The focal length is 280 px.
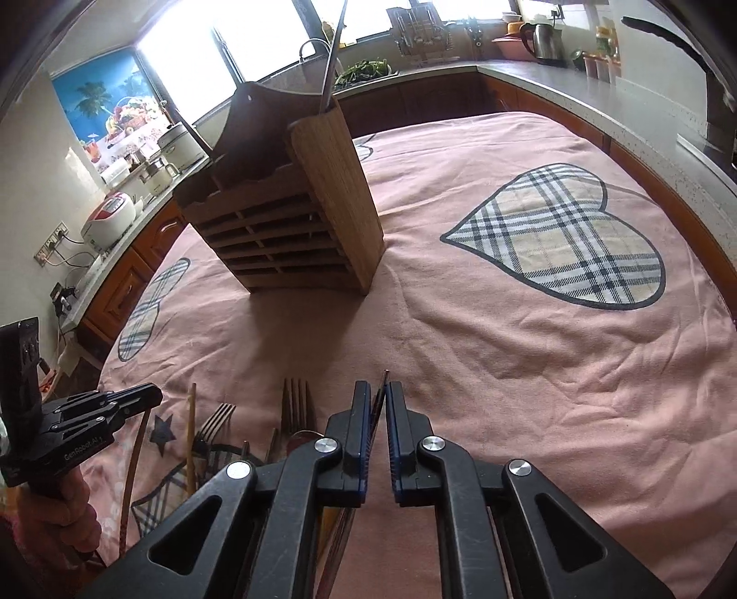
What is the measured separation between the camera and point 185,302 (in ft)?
1.040

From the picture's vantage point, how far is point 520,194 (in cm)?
23.7

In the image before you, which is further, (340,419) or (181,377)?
(181,377)

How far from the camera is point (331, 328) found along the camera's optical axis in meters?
0.212

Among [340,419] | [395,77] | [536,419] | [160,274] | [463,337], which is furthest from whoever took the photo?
[395,77]

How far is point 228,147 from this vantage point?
0.198 meters

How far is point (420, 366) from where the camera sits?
0.171 m

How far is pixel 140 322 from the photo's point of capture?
34.4cm

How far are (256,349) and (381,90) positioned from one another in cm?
123.2

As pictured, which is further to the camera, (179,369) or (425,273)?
(179,369)

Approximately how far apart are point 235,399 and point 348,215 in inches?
6.49

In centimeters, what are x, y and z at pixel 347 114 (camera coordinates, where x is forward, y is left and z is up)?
(104.5, 12.2, 90.9)

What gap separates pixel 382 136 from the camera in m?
0.456

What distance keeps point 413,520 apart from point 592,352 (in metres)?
0.138

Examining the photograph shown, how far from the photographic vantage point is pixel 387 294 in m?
0.216

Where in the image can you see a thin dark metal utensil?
(377, 401)

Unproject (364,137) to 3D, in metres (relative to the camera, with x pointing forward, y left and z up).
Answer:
(0.477, 0.019, 0.350)

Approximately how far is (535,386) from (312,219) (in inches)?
6.68
